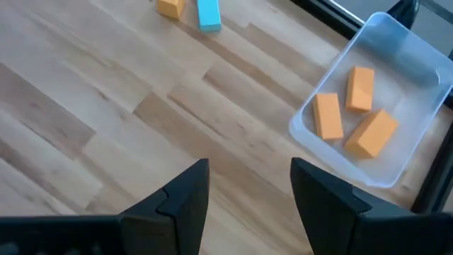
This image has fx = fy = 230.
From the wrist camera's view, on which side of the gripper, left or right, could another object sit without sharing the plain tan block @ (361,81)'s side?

left

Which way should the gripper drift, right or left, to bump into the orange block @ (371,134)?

right

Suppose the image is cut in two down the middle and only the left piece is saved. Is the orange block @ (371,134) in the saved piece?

no

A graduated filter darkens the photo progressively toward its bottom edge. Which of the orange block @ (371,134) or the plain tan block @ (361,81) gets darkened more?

the orange block

